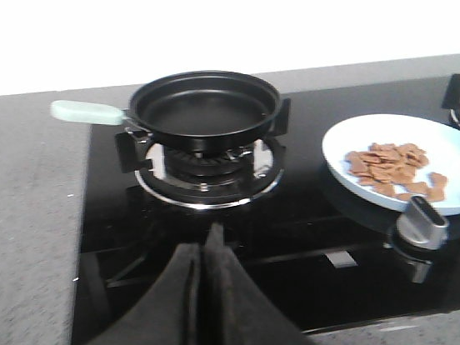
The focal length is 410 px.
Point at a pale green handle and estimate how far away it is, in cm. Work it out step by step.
Position in the image: (66, 110)
Opposite edges: (50, 109), (124, 116)
Span in pixels = √((124 - 50)² + (116 - 109)²) = 74 px
Actual span ≈ 6.5 cm
Distance = focal length · actual span / span in pixels = 410 · 6.5 / 74 = 36.0 cm
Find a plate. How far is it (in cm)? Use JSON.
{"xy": [449, 147], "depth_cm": 49.0}
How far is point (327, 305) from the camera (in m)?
0.330
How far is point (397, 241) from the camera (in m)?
0.383
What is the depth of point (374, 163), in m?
0.459
